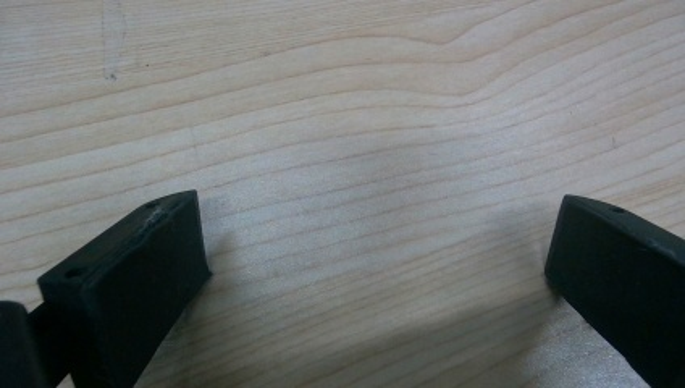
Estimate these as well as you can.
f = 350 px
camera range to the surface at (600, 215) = 6.5 centimeters
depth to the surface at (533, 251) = 9.9 centimeters
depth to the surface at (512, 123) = 11.7 centimeters
